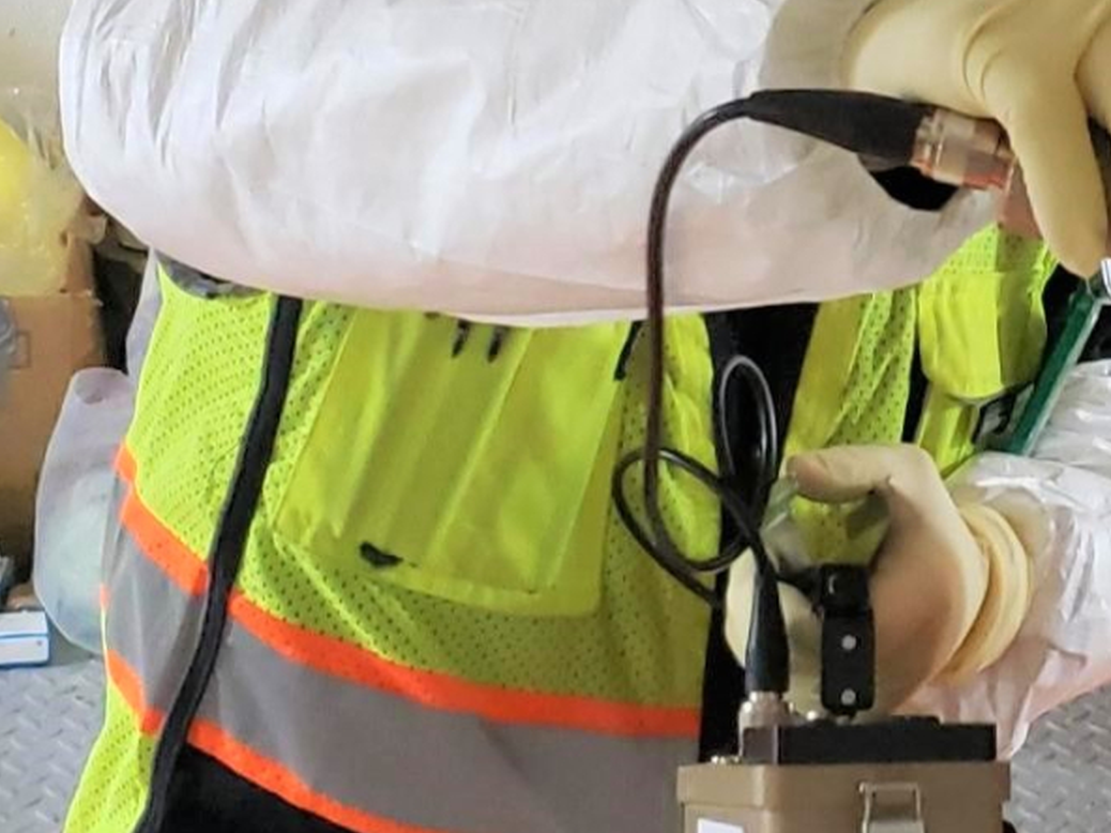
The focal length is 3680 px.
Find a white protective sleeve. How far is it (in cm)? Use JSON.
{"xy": [496, 96], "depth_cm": 136.6}
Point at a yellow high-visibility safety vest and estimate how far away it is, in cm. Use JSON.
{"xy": [483, 479], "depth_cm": 164.1}
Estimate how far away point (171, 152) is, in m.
1.422
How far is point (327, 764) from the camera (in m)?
1.644
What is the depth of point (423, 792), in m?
1.647
